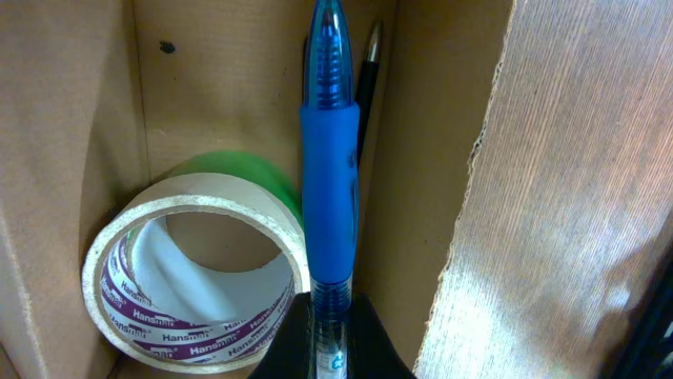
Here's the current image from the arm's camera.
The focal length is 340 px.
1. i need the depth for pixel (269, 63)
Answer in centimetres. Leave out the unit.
17.9
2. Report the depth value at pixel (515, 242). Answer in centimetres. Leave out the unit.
25.0
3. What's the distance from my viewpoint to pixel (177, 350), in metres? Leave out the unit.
0.160
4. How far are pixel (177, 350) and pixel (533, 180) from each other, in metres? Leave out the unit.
0.236
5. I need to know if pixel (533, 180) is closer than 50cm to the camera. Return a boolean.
true
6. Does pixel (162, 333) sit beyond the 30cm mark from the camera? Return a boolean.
false
